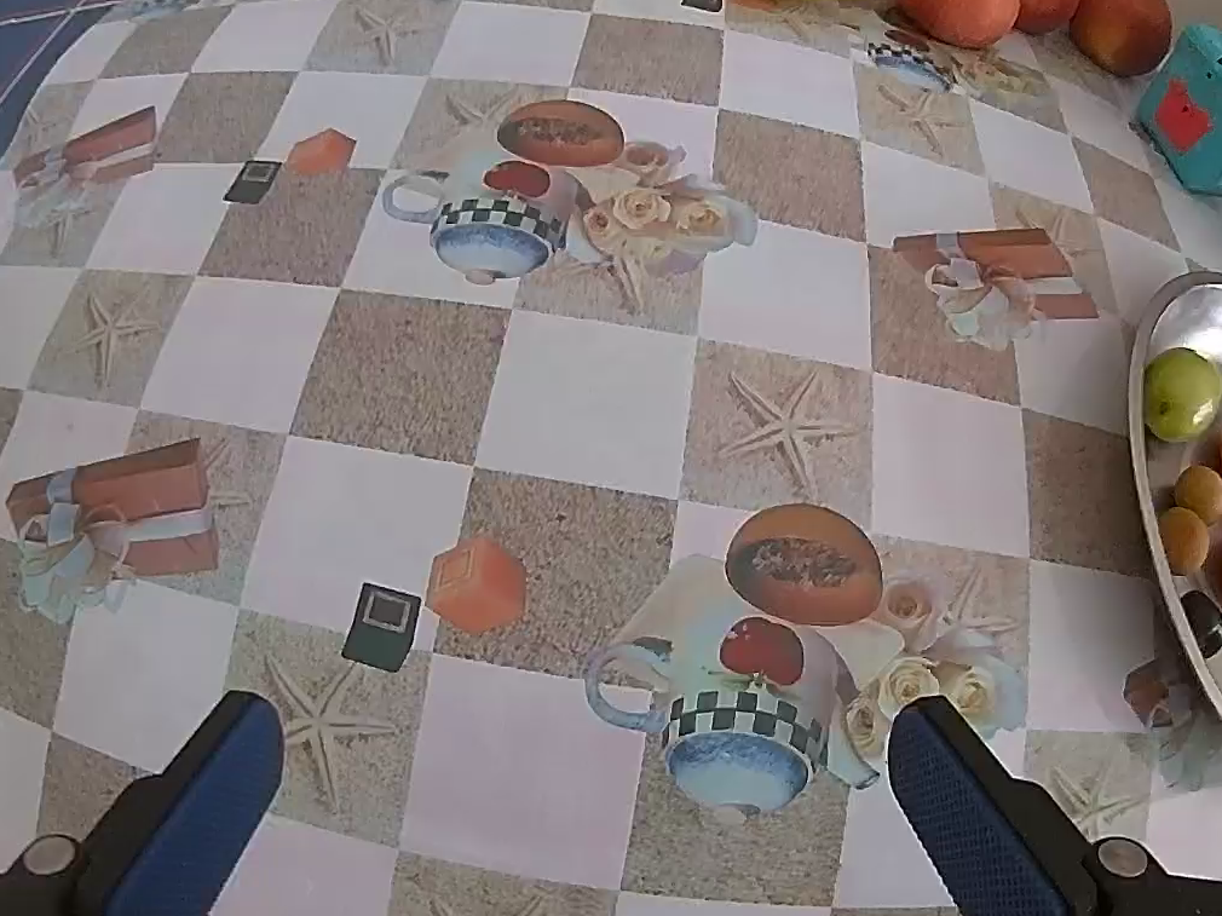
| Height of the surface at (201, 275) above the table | 0.0 cm |
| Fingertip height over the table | 9.1 cm |
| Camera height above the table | 22.6 cm |
